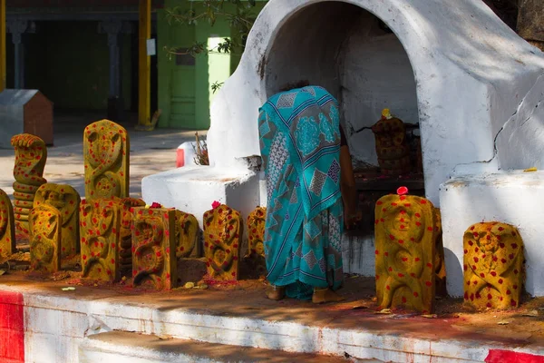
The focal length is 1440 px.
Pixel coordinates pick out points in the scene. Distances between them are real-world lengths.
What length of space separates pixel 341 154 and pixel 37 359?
2.21 metres

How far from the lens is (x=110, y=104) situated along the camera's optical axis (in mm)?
31354

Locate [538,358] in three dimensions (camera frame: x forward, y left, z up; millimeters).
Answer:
(6427, -1184, -785)

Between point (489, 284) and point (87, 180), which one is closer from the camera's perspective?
point (489, 284)

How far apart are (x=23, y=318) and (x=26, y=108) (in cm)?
1534

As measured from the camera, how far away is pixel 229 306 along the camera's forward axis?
8168 mm

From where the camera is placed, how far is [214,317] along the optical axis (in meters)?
7.76

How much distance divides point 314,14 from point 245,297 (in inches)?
101

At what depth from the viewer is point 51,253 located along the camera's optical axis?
965 centimetres

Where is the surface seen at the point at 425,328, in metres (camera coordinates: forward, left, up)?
(7.23, -0.77, -0.73)

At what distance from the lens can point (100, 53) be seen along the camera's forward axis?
36.6m

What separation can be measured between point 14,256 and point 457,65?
3.75 meters

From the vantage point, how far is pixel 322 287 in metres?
8.23

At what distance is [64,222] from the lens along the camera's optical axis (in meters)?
10.1

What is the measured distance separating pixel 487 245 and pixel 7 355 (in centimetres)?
315

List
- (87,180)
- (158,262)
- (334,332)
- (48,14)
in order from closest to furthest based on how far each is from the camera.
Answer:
(334,332) < (158,262) < (87,180) < (48,14)

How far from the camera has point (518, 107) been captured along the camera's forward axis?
9.14m

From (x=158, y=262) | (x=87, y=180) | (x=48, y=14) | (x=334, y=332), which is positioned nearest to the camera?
(x=334, y=332)

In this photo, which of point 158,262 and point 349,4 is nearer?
point 158,262

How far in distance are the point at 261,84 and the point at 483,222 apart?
2.71 m

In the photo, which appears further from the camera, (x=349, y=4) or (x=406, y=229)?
(x=349, y=4)

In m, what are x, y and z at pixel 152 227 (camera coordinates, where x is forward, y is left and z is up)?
(8.82, 0.73, -0.28)

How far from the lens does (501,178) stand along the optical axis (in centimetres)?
803
